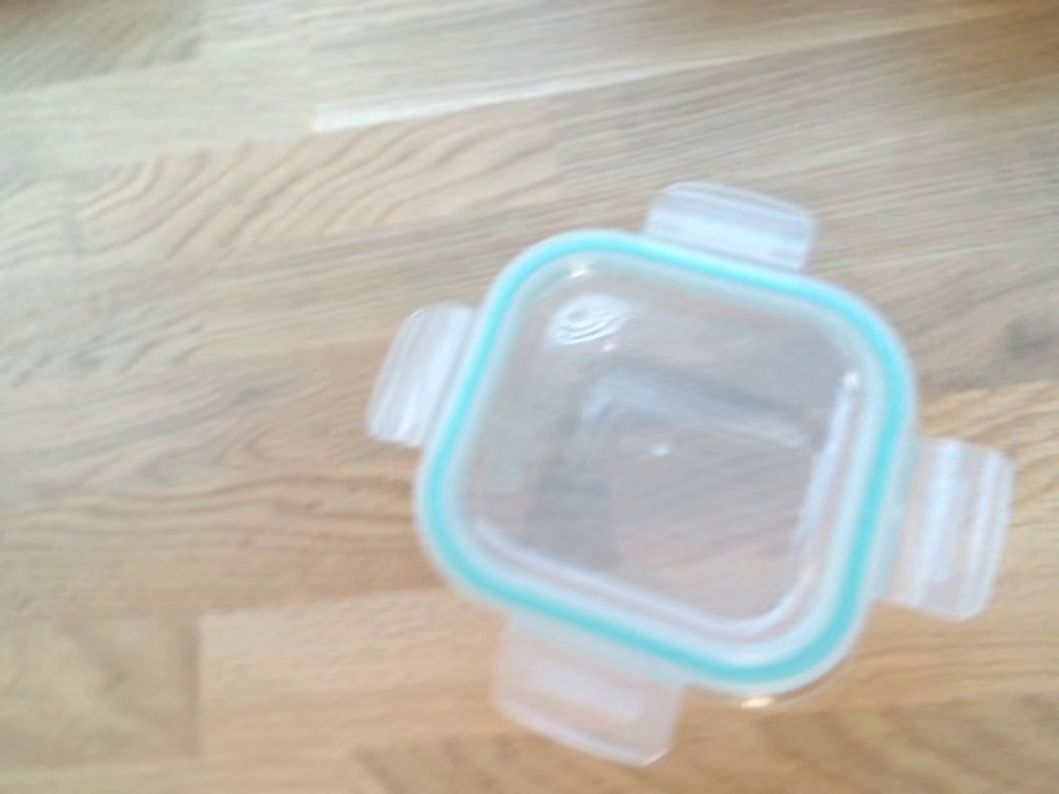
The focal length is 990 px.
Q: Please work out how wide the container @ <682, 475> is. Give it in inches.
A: 6.9
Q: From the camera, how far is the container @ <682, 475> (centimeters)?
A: 34.2
